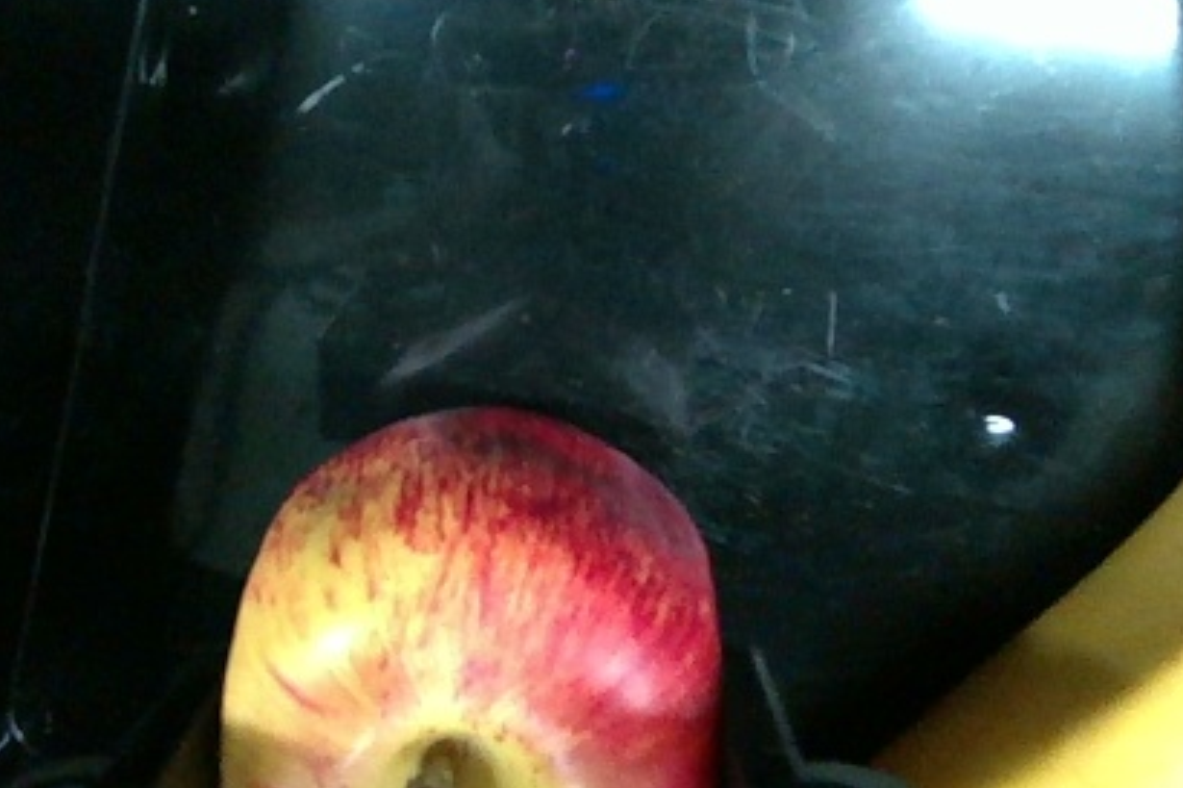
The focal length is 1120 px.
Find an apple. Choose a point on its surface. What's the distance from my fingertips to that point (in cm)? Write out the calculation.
Where the fingertips would meet: at (475, 738), depth ≈ 16.4 cm
Apple: at (468, 685), depth ≈ 12.5 cm
Forward = object depth − fingertip depth = 12.5 − 16.4 = -3.9 cm
Right of the fingertips ≈ 0.2 cm
Down from the fingertips ≈ -2.1 cm
Straight-line distance = √(forward² + right² + down²) = √((-3.9)² + 0.2² + (-2.1)²) = 4.4 cm
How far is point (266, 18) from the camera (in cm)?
17.4
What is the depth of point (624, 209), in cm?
17.6
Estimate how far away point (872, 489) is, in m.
0.18
